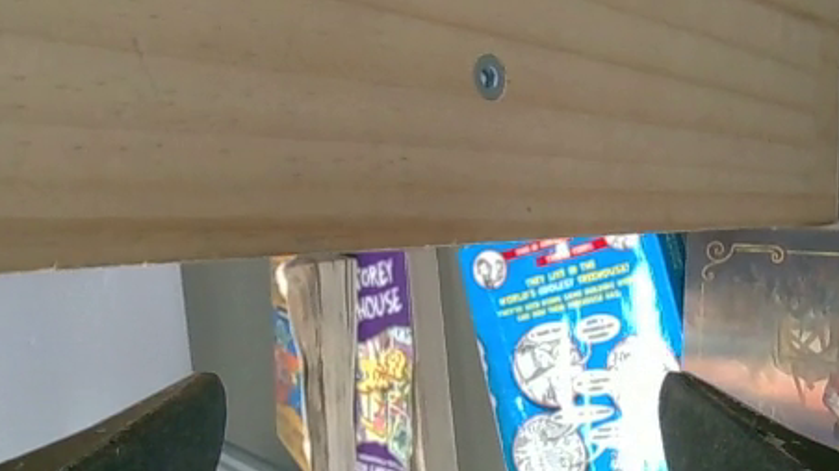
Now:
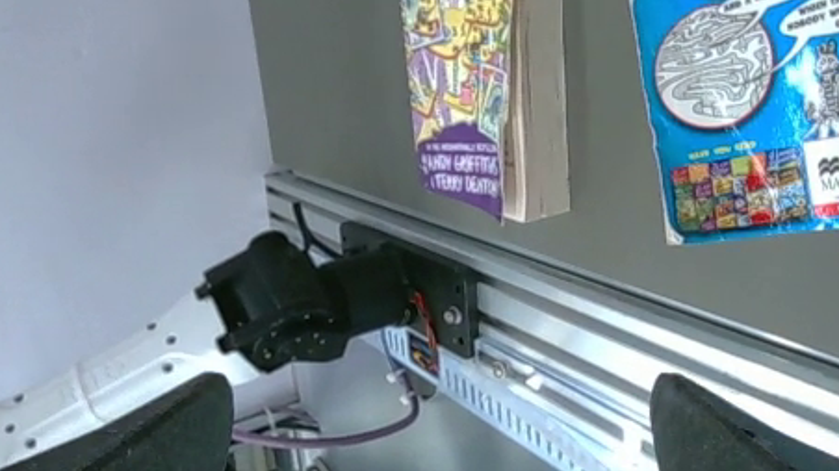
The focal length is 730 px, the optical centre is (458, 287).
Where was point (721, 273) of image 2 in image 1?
out of view
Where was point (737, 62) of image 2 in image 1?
[564, 452]
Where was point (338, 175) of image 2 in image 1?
[263, 450]
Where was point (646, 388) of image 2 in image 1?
out of view
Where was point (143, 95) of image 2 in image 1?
[84, 375]
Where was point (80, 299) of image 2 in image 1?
out of view
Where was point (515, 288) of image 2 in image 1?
out of view
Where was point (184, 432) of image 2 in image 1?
on the gripper
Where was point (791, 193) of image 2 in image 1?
out of view
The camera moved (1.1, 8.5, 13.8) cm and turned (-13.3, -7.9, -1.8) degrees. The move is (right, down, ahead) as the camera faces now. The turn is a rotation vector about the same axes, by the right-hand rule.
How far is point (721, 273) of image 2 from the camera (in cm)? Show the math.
Same point in image 1: out of view, so can't triangulate
Depth ≈ 33.5 cm
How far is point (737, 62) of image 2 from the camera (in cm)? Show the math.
Same point in image 1: (564, 452)
Lens distortion: small
Corrected for the turn = (564, 452) rotated by (13.3, 7.9, 1.8) degrees = (663, 287)
Parallax in y = 287 − 62 = 225 px
Pixels from centre = 287 − 287 = 0 px
Depth = (focal length × move down − pixels from centre × move ahead) / parallax = (730 × 8.5 − 0 × 13.8) / 225 = (6205 − 0) / 225 = 6205 / 225 = 27.6 cm
